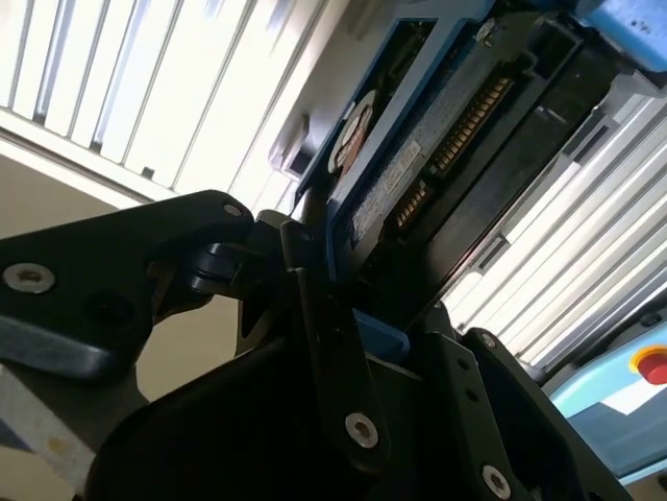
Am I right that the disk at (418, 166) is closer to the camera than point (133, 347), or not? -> no
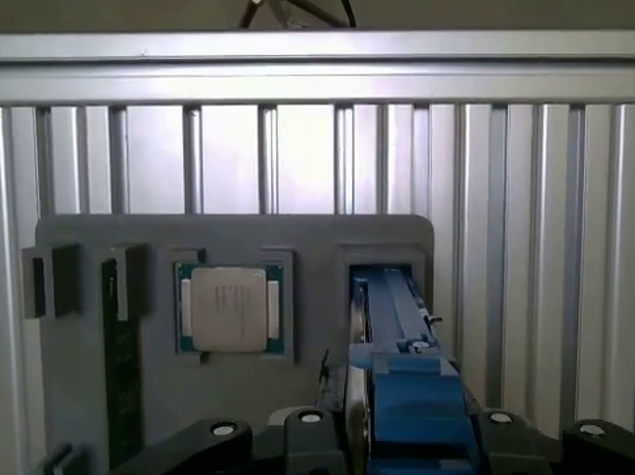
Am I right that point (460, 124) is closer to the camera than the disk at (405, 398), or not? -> no
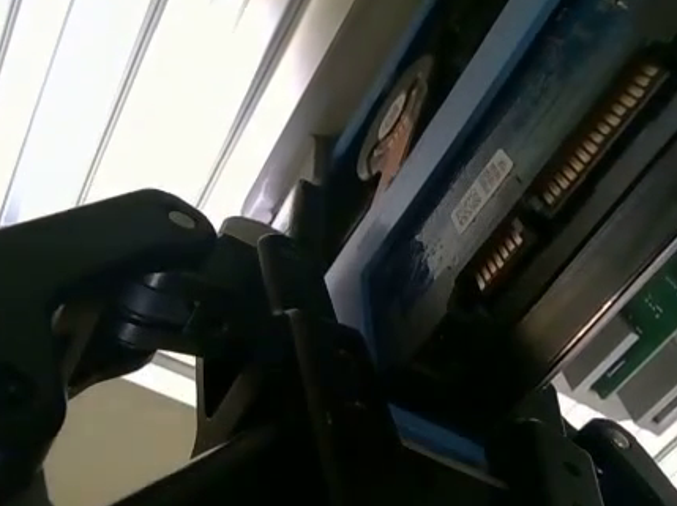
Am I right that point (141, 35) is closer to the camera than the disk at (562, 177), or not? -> no
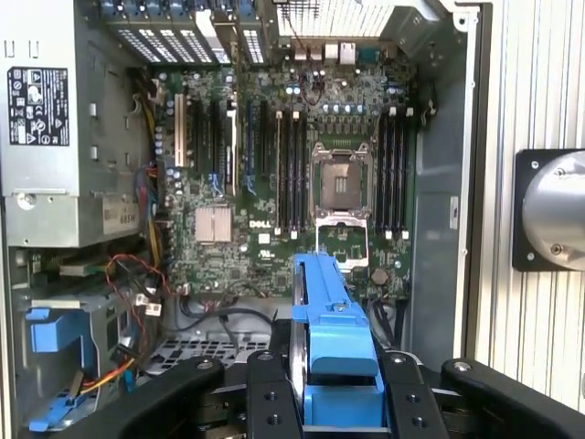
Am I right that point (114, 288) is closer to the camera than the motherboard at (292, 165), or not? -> yes
